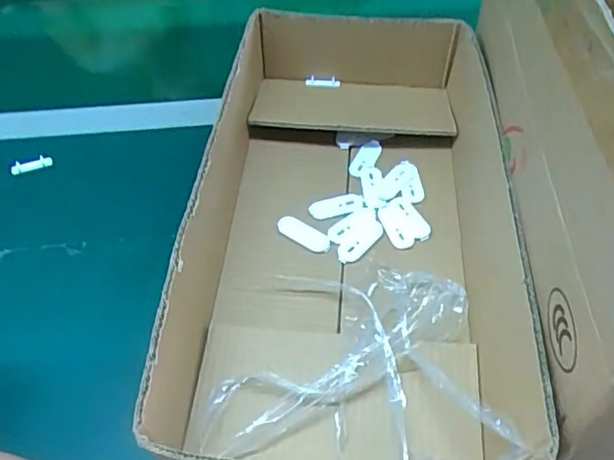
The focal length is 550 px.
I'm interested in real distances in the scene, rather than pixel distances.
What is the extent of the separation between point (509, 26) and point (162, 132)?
1.146ft

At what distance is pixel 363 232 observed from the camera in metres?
0.483

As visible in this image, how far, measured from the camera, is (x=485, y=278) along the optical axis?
2.246 ft

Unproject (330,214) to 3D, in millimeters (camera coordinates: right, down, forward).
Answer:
(21, -14, 502)

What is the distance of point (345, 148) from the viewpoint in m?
0.555

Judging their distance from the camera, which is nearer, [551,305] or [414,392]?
[551,305]

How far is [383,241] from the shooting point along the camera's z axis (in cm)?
47.7

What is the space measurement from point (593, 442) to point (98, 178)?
1.564 ft

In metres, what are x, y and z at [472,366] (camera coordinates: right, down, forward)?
(0.122, 0.101, 0.404)

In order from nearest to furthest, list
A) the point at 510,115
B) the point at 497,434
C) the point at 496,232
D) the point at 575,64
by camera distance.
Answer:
the point at 575,64 < the point at 497,434 < the point at 510,115 < the point at 496,232

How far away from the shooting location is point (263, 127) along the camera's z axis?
21.06 inches

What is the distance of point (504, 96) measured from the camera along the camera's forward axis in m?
0.424

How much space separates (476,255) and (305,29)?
335 millimetres

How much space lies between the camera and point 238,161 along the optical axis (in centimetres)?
52.2

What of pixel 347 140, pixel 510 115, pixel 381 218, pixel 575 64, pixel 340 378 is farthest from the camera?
pixel 347 140

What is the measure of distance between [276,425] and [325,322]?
8.8 cm

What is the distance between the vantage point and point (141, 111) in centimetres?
60.5

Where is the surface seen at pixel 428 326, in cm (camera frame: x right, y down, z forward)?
(8.9, 7.0, 39.9)

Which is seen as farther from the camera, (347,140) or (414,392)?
(347,140)

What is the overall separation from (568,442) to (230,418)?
0.676 ft

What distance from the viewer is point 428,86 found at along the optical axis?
1.997 feet

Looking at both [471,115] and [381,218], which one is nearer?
[381,218]

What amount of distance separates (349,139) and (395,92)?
10.9 cm
